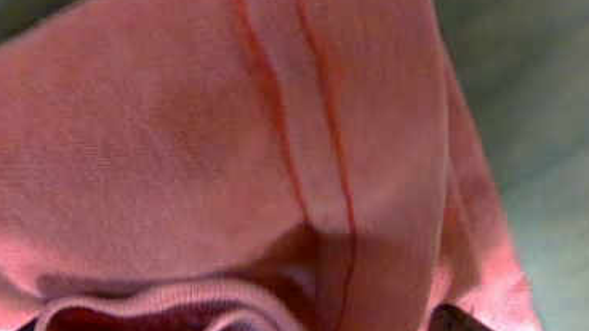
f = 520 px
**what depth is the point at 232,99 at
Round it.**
Approximately 7 centimetres.

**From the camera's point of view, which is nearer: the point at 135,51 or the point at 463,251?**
I'd say the point at 135,51.

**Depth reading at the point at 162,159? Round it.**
I'd estimate 8 centimetres.

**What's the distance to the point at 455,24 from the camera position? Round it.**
Close to 8 centimetres.

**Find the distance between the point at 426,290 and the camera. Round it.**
9 centimetres, roughly.

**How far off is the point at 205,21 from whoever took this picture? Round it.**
The depth is 7 centimetres.

